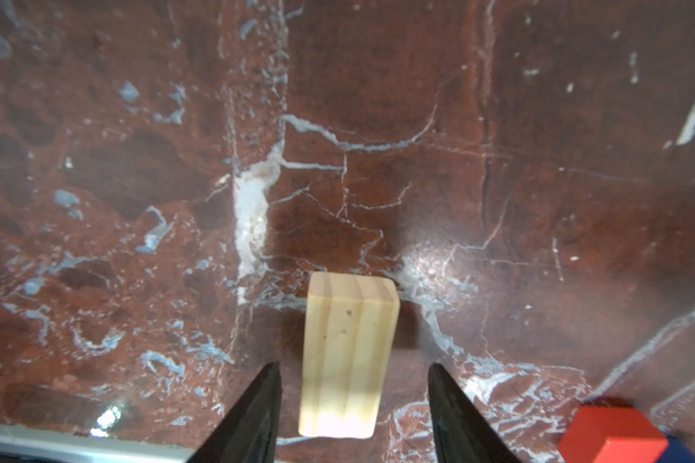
What movement along the gripper's own three axes takes its tips to the red cube located at (610, 435)? Answer in a sentence.
Answer: You'd move 0.112 m to the right, 0.039 m down and 0.002 m forward.
